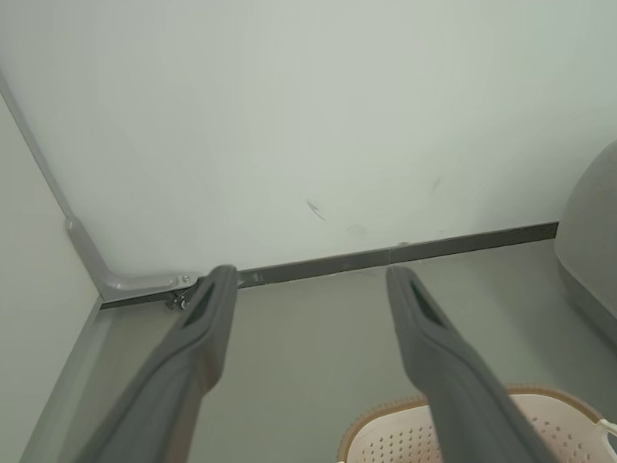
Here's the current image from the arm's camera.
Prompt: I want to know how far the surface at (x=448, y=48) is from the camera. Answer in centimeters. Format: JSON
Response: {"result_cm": 67.1}

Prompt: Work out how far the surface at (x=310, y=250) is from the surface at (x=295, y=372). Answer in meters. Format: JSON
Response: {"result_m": 0.290}

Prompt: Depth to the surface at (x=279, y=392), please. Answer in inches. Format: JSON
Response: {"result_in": 25.3}

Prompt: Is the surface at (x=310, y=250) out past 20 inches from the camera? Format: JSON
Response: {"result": true}

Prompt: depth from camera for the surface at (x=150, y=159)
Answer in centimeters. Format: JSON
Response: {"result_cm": 73.5}

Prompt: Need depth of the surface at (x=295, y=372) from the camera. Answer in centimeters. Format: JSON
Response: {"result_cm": 67.3}

